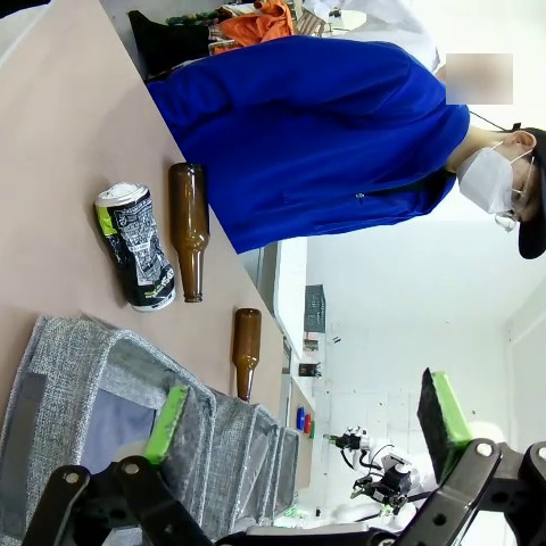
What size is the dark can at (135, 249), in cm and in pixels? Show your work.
Physical size ≈ 13.8 cm
Edge pixels: (116, 184), (154, 309)
Apparent size = √((154 − 116)² + (309 − 184)²) = 131 px
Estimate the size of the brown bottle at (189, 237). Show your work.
Physical size ≈ 18.9 cm
Edge pixels: (189, 164), (189, 302)
Apparent size = 302 − 164 = 138 px
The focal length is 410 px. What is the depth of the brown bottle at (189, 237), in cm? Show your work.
Depth = focal length × physical size / apparent size = 410 × 18.9 / 138 = 56.2 cm
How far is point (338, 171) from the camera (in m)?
0.684
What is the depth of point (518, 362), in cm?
306.2
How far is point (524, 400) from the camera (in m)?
2.841
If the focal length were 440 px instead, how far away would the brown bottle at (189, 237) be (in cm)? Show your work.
Depth = focal length × physical size / apparent size = 440 × 18.9 / 138 = 60.3 cm
